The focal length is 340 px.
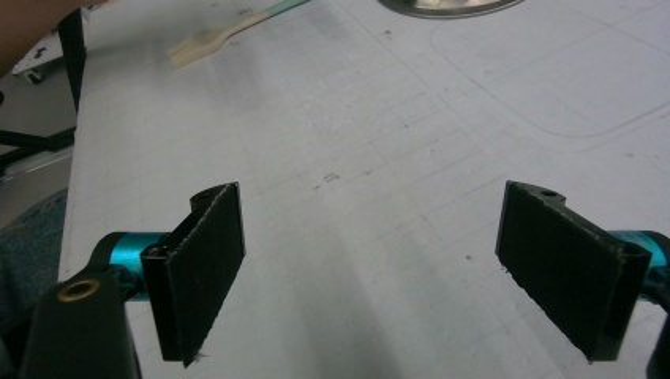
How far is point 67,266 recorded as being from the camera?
0.194 m

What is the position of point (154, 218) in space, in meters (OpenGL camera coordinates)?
(-0.107, -0.018, -0.203)

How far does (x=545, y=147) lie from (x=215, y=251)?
17.4 cm

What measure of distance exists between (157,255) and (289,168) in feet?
0.470

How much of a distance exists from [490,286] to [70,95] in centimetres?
200.1

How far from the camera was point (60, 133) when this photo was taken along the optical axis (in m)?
1.350

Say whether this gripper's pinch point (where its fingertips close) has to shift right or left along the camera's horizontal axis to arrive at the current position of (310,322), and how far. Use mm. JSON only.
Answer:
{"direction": "left", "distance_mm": 20}

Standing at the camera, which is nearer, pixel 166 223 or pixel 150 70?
pixel 166 223

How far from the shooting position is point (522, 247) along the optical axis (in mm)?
88

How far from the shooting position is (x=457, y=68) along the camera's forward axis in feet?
0.756

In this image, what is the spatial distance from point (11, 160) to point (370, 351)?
5.796ft

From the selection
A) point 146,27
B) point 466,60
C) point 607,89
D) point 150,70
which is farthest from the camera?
point 146,27

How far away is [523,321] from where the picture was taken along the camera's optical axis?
0.437 ft

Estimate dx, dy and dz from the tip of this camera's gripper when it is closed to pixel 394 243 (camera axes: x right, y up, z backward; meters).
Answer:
(0.019, -0.020, -0.051)

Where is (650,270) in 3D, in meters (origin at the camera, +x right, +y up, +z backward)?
(0.057, -0.015, -0.062)

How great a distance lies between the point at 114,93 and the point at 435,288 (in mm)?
307

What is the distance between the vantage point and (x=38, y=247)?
0.920 ft

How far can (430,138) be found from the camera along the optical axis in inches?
7.80

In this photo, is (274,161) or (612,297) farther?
(274,161)

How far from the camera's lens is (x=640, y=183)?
0.516ft

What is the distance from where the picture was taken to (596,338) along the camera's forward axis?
0.066 meters

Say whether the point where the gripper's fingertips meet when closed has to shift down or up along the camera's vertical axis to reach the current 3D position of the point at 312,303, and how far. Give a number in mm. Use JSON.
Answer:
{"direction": "down", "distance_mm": 45}

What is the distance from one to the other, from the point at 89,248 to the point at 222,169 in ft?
0.289

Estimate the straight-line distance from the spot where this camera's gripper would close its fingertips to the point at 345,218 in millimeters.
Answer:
65

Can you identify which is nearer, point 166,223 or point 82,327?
point 82,327

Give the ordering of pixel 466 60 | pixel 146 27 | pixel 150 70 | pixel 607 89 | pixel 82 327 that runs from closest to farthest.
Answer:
pixel 82 327 < pixel 607 89 < pixel 466 60 < pixel 150 70 < pixel 146 27

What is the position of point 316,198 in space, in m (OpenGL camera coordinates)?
(-0.010, -0.005, -0.189)
